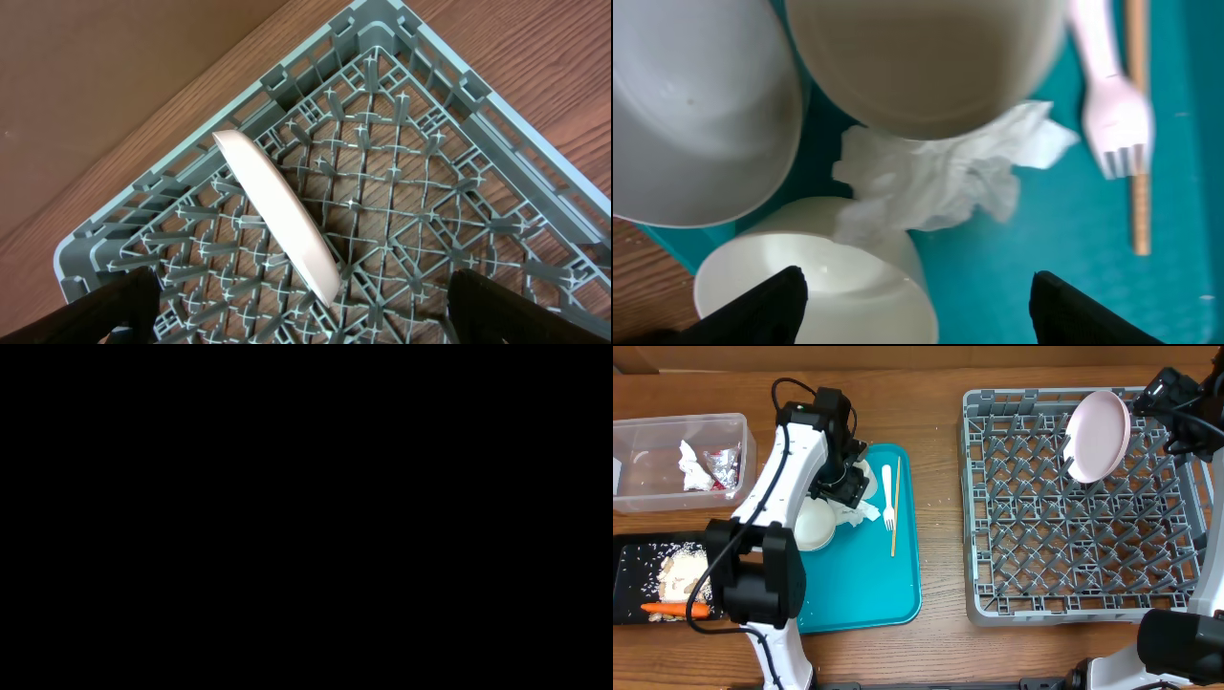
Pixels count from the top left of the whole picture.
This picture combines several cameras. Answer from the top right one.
I need to move sideways to line up with the fork @ (1114, 105), and the move is 3.4 in right.
The end effector points straight at the crumpled napkin @ (938, 182) after shifting 0.3 in right and 0.4 in up.
The distance between the lens and the fork @ (1114, 105) is 5.3 in.
The along-axis distance from the fingertips to the crumpled napkin @ (938, 182) works out to 1.9 in.
